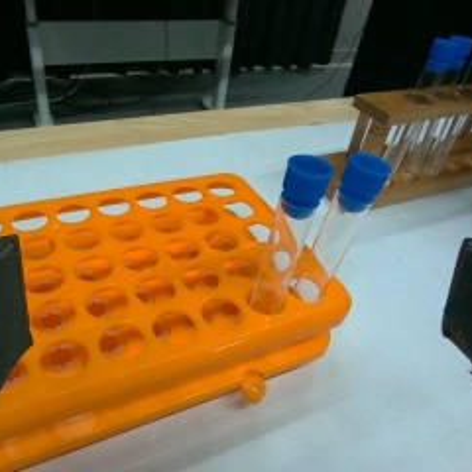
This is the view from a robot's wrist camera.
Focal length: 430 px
Operator: To get the blue-capped tube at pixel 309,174 over to the orange rack at pixel 152,339, would it have to go right or left in the image?
Robot: left
Operator: Image question: is the blue-capped tube up or down from the orange rack at pixel 152,339?
Robot: up
